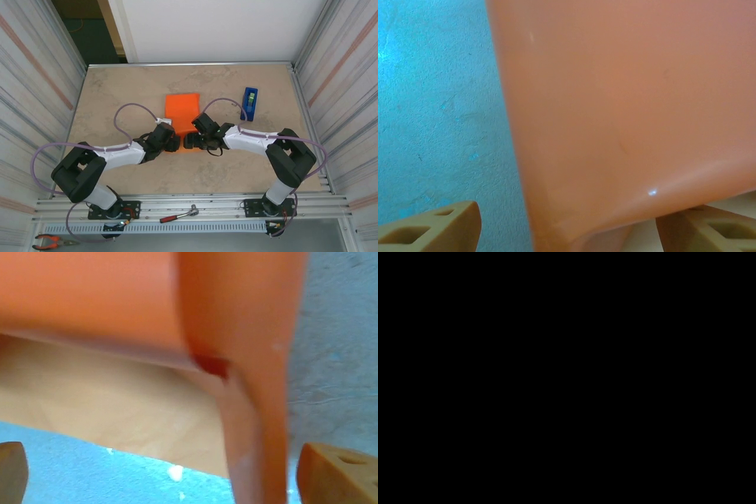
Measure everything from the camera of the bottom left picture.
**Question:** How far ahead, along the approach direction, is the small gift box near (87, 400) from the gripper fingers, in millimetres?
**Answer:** roughly 49 millimetres

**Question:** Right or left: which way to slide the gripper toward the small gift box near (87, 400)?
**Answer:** left

